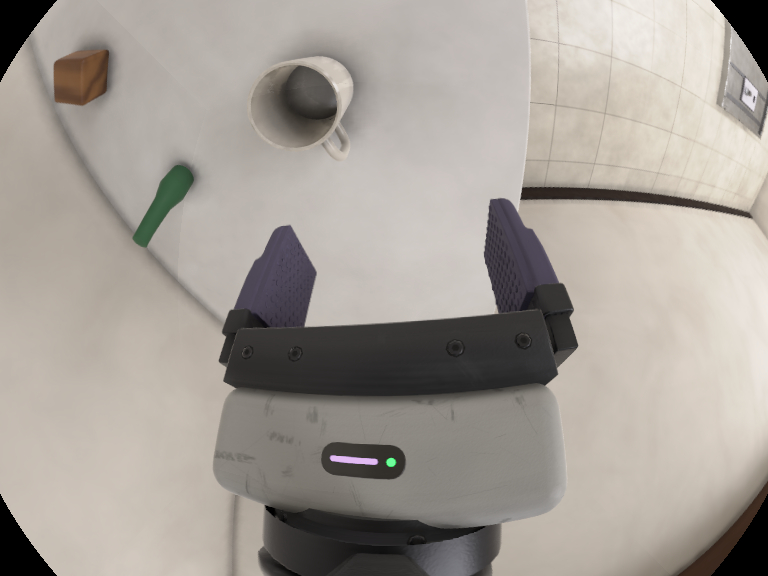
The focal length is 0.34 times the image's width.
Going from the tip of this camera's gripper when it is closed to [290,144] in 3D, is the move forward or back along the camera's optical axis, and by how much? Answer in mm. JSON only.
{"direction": "forward", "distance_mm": 90}

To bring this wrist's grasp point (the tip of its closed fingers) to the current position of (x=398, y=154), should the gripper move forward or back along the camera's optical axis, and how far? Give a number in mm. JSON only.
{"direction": "forward", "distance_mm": 184}

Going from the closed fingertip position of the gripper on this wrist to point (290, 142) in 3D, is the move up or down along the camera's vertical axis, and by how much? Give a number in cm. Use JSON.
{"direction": "up", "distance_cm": 11.9}

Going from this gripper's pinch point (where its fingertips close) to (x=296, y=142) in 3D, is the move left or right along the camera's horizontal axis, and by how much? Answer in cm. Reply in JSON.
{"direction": "left", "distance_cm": 9.1}

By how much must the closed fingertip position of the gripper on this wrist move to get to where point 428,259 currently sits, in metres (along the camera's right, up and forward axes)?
(0.077, 0.027, 0.342)

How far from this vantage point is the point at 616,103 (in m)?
0.672

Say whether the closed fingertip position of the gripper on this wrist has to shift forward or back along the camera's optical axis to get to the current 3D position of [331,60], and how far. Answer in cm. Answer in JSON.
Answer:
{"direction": "forward", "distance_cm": 6.8}

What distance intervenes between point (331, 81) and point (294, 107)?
120mm

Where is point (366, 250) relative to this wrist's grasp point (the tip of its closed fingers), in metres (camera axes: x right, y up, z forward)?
(-0.035, 0.041, 0.329)

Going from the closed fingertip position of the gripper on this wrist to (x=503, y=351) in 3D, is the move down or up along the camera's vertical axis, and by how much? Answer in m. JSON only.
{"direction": "down", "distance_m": 0.040}

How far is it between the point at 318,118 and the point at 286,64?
12.0cm

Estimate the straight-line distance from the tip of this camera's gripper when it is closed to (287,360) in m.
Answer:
0.082

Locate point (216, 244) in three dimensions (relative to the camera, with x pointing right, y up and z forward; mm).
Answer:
(-335, 87, 447)

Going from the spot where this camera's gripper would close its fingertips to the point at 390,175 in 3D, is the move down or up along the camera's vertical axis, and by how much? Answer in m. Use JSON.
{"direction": "up", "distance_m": 0.130}

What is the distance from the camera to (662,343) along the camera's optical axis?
55.7 cm

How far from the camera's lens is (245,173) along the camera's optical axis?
1.080 feet

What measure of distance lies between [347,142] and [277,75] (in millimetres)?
112

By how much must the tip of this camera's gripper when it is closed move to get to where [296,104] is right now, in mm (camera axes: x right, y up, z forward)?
(-109, 195, 120)

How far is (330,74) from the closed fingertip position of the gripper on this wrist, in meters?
0.164

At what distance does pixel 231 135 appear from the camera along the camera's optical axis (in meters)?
0.277
